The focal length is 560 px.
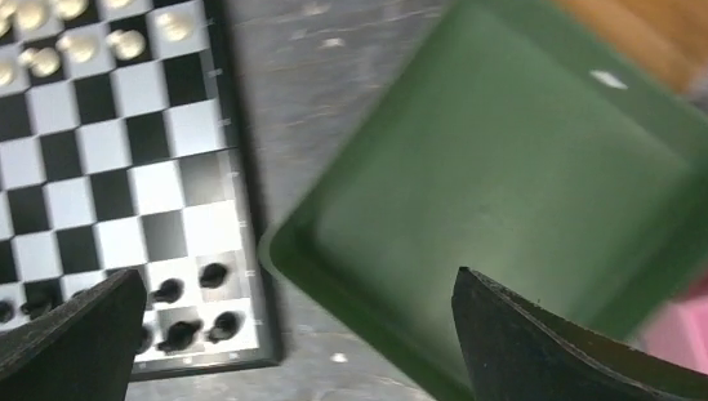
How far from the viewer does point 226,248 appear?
0.350 meters

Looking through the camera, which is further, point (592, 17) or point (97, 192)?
point (97, 192)

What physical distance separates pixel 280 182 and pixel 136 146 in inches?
3.82

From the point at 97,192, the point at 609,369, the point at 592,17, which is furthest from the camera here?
the point at 97,192

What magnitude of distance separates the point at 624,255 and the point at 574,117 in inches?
3.47

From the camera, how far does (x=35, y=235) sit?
359mm

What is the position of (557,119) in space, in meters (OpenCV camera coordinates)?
(0.121, -0.049, 0.348)

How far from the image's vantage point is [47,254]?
0.359 metres

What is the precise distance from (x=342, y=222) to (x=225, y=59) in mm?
127

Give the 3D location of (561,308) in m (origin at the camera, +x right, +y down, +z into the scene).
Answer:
(0.126, 0.067, 0.350)

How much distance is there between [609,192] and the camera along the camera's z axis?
34.6 cm

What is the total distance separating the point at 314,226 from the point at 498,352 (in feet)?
0.820

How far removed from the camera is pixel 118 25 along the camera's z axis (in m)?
0.349

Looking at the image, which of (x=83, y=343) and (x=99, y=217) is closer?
(x=83, y=343)

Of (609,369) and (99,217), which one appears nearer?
(609,369)

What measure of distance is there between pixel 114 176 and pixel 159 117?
4.9 cm

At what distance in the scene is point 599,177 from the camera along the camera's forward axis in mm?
347

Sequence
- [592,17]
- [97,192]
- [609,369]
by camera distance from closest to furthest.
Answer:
[609,369]
[592,17]
[97,192]

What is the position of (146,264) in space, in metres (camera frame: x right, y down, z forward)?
(-0.137, 0.042, 0.354)

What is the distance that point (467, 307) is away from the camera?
14.0cm

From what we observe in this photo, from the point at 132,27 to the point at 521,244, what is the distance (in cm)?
28.2

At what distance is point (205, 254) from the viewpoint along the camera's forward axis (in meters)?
0.351

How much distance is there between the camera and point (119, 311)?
0.125 meters
